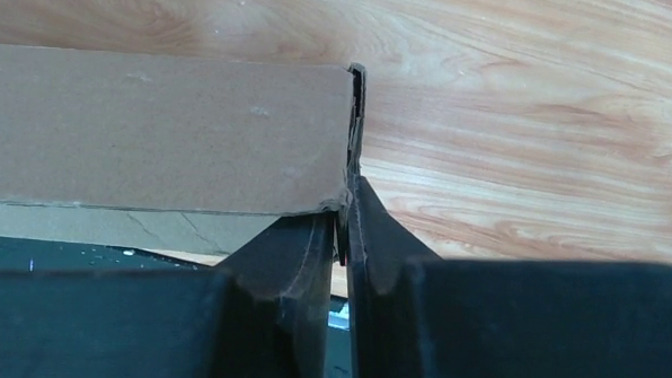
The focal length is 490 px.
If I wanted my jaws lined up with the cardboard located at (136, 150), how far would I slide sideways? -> Should be 0.040 m to the left.
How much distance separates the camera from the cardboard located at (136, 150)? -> 0.110 m.
